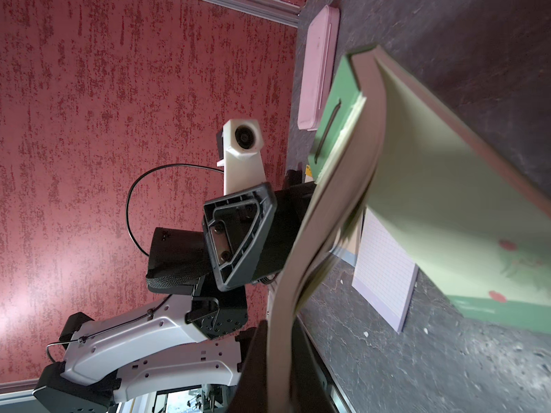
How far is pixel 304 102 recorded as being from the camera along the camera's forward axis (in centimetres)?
48.7

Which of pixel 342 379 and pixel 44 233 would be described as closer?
pixel 342 379

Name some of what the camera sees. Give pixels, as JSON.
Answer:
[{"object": "curled pages", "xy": [335, 200]}]

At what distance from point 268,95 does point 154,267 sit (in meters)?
0.60

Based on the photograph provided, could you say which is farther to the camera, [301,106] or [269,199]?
[301,106]

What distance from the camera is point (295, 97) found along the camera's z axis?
0.63 m

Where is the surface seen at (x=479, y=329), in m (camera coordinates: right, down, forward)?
(0.172, 0.097, 0.198)

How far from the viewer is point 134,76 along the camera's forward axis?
0.59 metres

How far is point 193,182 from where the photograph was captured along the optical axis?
672mm

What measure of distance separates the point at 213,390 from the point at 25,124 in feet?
2.28

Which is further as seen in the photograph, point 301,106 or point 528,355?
point 301,106

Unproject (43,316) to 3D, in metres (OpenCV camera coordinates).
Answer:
(-0.617, 0.273, 0.619)

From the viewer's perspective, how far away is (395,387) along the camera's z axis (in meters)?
0.28

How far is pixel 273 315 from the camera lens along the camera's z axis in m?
0.07

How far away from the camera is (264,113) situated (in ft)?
2.30

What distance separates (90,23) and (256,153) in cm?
64.5

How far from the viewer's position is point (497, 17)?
0.19 meters

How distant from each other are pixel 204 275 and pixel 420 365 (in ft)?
0.81
